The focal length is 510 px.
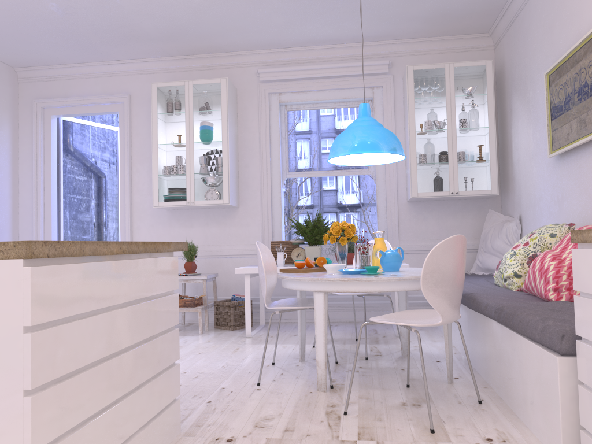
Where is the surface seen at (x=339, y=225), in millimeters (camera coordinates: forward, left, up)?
(3569, -300, -22)

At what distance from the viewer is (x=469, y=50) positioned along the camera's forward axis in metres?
5.34

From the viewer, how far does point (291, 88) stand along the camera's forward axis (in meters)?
5.56

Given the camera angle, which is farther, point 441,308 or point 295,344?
point 295,344

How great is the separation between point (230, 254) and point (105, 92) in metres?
2.36

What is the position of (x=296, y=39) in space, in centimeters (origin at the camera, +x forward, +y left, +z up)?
(530, -1, 189)

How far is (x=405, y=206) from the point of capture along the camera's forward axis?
17.6 feet

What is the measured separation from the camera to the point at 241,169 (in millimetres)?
5600

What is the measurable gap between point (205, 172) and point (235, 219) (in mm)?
647

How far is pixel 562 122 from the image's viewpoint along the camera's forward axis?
11.3ft

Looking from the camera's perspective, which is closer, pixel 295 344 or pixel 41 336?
pixel 41 336

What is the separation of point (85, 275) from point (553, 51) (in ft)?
11.9

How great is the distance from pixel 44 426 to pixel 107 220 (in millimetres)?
5682

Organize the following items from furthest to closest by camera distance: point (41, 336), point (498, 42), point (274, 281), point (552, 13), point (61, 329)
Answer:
point (498, 42), point (552, 13), point (274, 281), point (61, 329), point (41, 336)

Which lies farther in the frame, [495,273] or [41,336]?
[495,273]

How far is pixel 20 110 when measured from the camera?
235 inches

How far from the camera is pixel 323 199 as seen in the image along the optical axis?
8831 mm

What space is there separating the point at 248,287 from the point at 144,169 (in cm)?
211

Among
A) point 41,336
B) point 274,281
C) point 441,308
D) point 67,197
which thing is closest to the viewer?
point 41,336

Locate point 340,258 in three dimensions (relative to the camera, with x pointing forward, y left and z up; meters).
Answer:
(3.53, -0.30, -0.25)

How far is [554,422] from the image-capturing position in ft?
6.24

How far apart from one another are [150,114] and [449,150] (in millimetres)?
3260

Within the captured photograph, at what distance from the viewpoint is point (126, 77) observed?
581 centimetres
